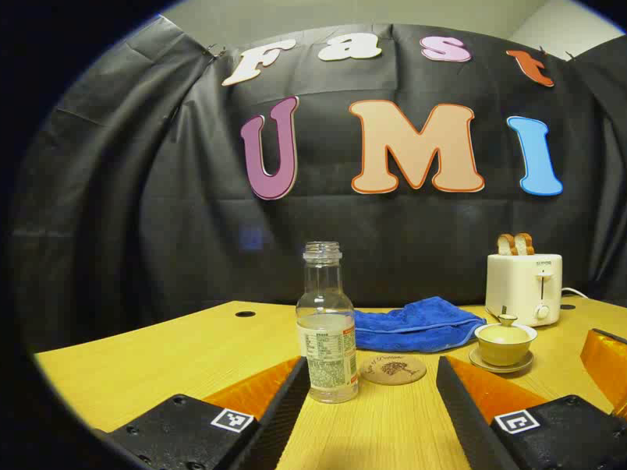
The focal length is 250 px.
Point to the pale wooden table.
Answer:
[134, 358]

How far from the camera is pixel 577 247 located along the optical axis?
0.38 metres

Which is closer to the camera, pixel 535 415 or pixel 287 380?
pixel 535 415

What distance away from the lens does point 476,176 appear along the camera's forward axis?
511mm

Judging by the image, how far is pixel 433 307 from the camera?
0.44 meters

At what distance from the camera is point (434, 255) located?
55.7 cm

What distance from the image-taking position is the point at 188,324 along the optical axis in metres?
0.54

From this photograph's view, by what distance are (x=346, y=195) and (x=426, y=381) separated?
0.51 m

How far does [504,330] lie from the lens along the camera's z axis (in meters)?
0.23

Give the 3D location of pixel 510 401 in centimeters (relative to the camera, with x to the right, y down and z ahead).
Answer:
(7.6, 8.0, 5.6)

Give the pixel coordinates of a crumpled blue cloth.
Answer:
(415, 324)

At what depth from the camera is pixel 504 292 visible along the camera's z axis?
368 mm

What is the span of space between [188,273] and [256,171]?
17.03 inches

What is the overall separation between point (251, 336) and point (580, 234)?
2.858 feet

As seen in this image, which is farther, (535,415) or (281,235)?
(281,235)

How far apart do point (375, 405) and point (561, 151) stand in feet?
2.69

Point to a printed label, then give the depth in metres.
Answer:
(327, 327), 0.218 metres

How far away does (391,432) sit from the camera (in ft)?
0.50

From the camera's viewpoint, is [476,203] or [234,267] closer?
[476,203]

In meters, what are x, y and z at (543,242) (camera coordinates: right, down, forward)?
(0.587, 0.007, 0.441)
